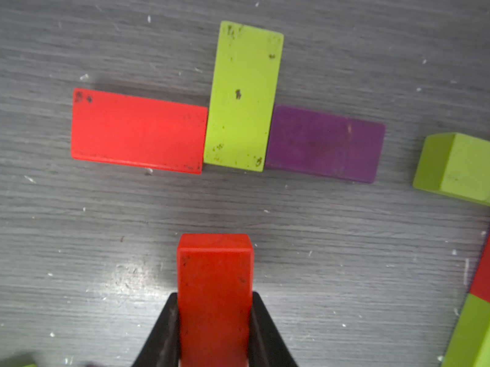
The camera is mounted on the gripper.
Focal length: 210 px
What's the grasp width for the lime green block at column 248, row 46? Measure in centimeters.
2.9 cm
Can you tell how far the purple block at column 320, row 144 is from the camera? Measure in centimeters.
10.0 cm
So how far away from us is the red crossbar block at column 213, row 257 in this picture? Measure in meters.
0.078 m
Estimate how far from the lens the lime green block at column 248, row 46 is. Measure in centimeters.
9.2 cm
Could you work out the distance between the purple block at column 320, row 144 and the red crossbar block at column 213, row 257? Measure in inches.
2.8 in
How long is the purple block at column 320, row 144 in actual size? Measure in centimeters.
5.6 cm
